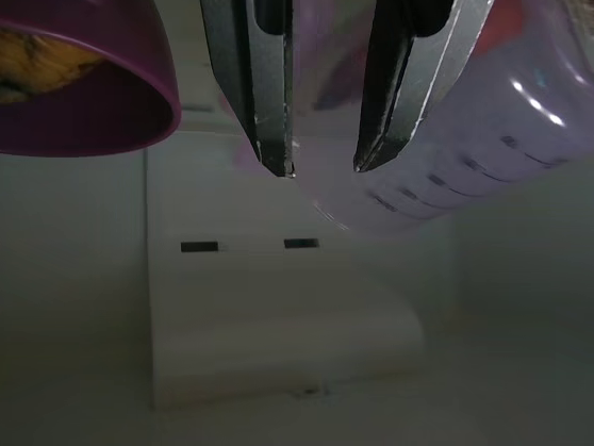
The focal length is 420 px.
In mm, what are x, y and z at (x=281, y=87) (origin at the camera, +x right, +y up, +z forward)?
(-3, 24, 75)

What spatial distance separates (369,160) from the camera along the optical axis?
0.327ft

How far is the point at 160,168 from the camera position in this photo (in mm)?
348

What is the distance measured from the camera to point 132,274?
34.5 cm

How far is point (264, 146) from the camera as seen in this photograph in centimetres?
9.0

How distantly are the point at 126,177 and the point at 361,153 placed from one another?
0.286 metres

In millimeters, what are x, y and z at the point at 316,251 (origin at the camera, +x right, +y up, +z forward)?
(18, -26, 388)

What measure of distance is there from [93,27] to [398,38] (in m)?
0.087

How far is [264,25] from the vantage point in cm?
6.6

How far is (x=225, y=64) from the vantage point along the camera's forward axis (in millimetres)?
71

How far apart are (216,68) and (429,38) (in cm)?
3.5

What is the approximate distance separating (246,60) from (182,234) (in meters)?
0.299

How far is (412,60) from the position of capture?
0.072 metres

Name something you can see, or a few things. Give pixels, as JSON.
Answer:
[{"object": "purple bowl", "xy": [102, 104]}]

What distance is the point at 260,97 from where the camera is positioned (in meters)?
0.077
